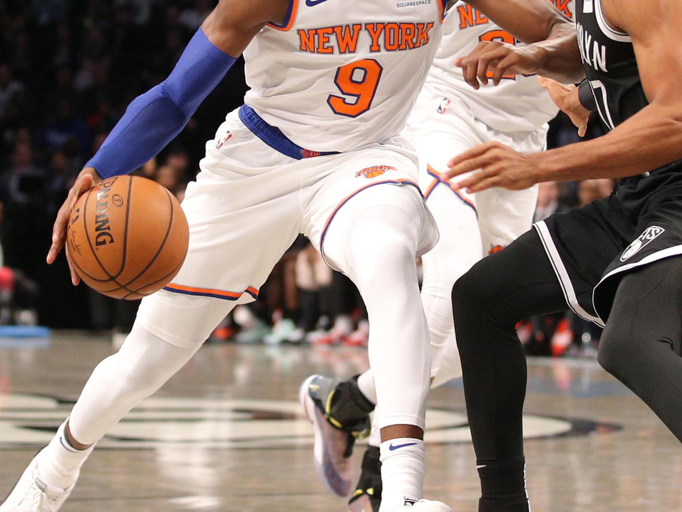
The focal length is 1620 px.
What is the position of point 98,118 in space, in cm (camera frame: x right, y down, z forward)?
(-305, -174, 2054)

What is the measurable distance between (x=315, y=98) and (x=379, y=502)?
1.29 metres

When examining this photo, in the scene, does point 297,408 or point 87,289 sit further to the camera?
point 87,289

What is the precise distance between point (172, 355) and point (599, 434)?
3852mm

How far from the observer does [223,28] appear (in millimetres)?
4602

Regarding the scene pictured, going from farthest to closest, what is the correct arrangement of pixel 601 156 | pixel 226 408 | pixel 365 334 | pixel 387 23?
pixel 365 334 > pixel 226 408 > pixel 387 23 > pixel 601 156

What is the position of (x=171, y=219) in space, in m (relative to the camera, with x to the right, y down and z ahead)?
(-0.47, -0.10, 4.53)

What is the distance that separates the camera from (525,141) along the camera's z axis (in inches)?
250

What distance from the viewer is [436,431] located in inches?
319

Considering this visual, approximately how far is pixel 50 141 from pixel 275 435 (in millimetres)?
13547

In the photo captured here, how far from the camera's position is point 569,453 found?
23.7ft

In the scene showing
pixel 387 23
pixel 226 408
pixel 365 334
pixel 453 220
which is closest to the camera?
pixel 387 23

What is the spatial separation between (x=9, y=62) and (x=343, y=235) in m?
19.1

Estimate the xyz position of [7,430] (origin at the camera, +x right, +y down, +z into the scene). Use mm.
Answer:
(-1617, 845, 8011)

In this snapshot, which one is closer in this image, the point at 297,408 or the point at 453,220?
the point at 453,220

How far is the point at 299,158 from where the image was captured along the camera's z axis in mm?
4860

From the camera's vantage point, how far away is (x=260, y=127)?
16.1 ft

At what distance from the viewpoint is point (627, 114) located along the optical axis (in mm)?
4138

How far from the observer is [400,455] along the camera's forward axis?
13.6 ft

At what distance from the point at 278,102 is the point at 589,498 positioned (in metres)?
2.00

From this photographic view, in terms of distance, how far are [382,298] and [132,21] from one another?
744 inches

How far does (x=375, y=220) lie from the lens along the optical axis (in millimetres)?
4466

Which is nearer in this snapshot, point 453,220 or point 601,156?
point 601,156
